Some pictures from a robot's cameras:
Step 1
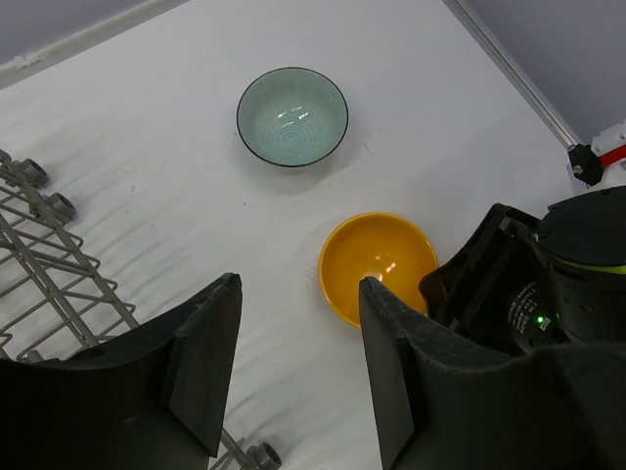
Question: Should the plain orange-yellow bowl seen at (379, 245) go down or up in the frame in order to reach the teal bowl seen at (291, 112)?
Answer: up

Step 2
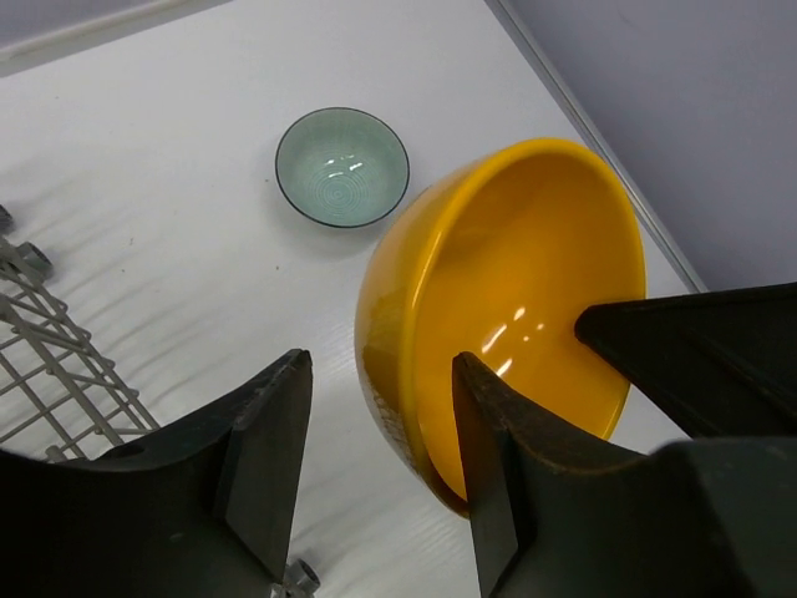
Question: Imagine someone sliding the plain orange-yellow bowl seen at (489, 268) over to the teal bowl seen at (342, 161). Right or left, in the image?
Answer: left

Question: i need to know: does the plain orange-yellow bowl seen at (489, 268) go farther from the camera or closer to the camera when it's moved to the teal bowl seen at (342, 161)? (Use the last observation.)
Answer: farther

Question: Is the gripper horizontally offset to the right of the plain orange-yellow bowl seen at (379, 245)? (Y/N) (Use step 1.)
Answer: N

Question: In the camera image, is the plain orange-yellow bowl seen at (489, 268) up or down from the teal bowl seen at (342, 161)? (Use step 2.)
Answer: down

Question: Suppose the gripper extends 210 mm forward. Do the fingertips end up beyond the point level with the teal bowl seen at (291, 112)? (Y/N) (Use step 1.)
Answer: N

